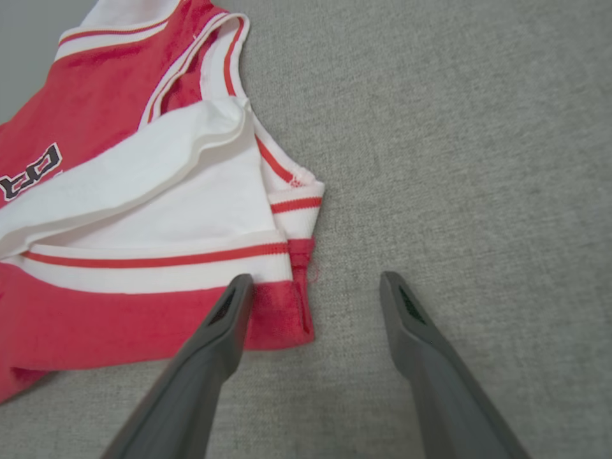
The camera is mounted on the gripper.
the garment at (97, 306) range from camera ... 0.129 m
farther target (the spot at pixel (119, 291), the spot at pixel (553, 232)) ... the spot at pixel (119, 291)
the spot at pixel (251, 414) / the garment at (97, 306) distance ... 0.078 m
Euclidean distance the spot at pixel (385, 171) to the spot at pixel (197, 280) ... 0.078 m
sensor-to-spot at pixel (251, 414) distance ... 0.099 m
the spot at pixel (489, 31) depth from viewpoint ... 0.119 m
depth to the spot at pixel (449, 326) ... 0.087 m
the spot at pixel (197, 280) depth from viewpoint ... 0.117 m
